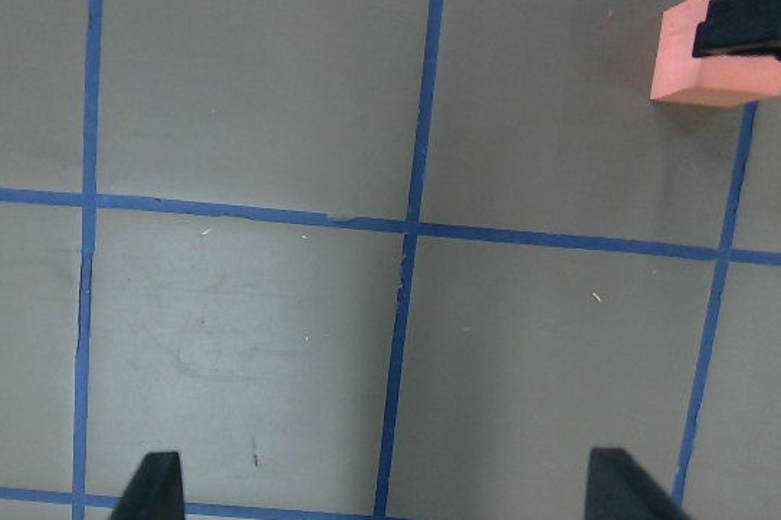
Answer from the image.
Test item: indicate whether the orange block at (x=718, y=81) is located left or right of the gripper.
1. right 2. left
1
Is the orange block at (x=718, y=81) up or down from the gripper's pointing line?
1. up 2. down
1
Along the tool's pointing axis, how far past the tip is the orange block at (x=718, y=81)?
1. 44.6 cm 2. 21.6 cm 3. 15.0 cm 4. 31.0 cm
4
